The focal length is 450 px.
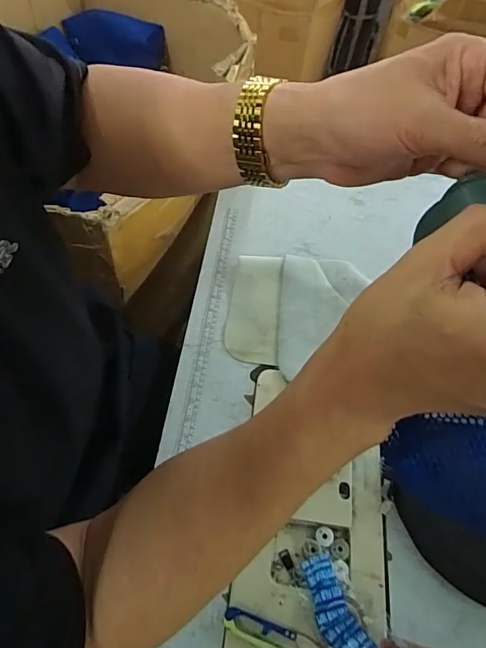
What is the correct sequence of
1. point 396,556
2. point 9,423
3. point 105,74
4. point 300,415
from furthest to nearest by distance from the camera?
point 396,556, point 105,74, point 9,423, point 300,415

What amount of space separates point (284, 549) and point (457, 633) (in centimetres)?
20.4

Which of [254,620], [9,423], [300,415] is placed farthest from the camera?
[254,620]

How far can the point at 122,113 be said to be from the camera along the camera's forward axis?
326 mm

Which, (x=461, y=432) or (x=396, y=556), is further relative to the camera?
(x=461, y=432)

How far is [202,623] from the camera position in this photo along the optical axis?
49.7 centimetres

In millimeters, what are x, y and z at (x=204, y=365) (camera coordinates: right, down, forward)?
(-55, 58, 654)

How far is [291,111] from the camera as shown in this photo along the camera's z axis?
244mm

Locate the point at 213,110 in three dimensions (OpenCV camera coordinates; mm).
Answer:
(-19, -138, 283)

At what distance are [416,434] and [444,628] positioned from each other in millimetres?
216

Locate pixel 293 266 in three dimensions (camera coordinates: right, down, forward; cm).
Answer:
(8.4, -9.5, 72.7)

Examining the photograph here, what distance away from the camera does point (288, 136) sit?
252mm

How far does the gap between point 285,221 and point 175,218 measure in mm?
198

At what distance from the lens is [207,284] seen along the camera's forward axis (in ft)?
2.406

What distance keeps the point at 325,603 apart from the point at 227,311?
0.398 metres

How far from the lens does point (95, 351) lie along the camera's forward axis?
0.504m

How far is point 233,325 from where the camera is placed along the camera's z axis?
0.685 m

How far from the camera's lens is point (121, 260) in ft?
2.390

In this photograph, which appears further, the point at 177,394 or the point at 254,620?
the point at 177,394

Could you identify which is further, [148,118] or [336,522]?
[336,522]

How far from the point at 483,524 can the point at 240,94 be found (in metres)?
0.548

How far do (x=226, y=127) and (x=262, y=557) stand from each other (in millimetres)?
472

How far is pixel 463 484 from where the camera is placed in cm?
56.6
